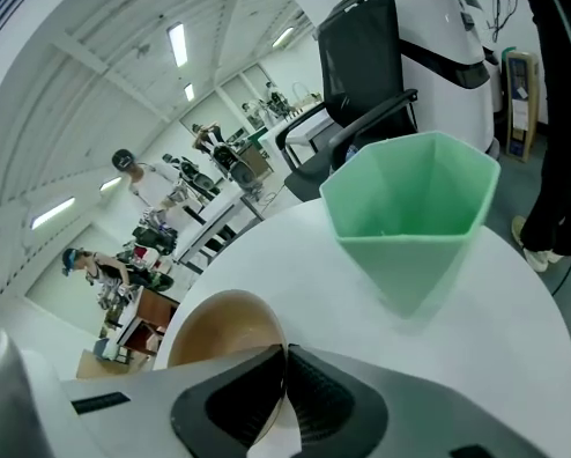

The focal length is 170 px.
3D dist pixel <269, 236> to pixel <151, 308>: 183 centimeters.
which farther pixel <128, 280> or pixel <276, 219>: Pixel <128, 280>.
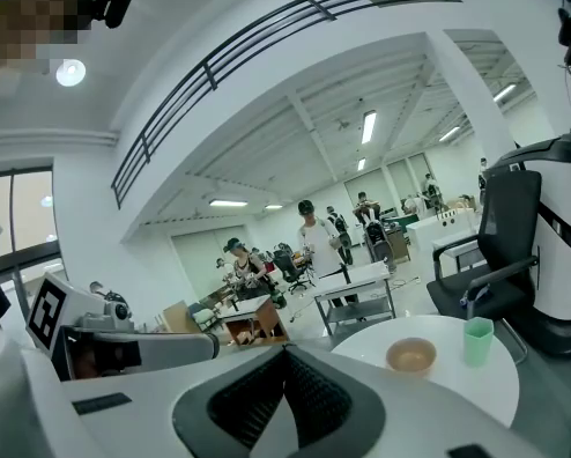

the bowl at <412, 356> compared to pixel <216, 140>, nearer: The bowl at <412, 356>.
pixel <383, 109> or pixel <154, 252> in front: Pixel <383, 109>.
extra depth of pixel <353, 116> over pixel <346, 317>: 124 centimeters.
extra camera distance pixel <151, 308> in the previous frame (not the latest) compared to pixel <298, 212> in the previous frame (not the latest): 108 centimeters.
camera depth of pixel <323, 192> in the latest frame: 567 centimeters.
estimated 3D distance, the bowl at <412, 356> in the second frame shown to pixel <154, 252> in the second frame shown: 431 centimeters.
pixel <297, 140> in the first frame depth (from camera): 128 centimeters.
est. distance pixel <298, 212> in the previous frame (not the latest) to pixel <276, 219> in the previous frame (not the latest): 4 centimeters.
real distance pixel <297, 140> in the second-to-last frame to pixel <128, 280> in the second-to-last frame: 212 centimeters.
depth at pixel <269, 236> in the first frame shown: 25 centimeters.
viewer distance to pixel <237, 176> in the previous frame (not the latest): 280 centimeters.
